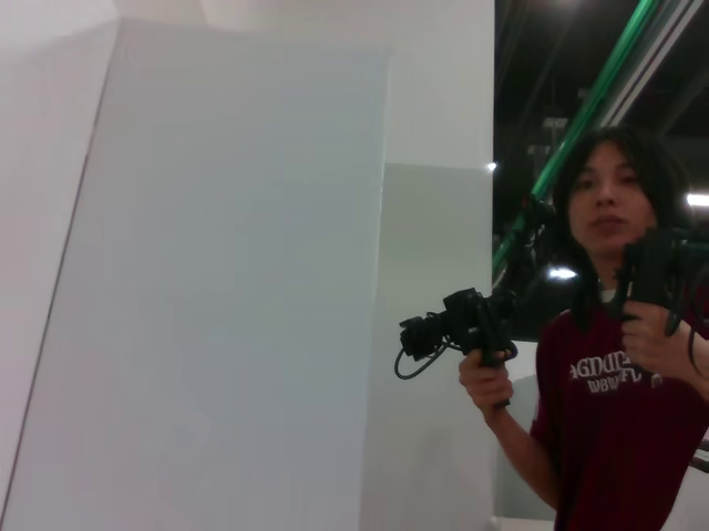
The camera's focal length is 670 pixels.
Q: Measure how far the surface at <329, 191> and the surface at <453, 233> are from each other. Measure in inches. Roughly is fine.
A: 40 inches
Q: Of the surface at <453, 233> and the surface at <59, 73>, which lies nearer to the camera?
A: the surface at <59, 73>
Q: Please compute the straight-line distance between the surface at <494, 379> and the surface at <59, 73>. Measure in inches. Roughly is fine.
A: 29 inches
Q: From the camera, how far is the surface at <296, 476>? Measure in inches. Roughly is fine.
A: 31 inches
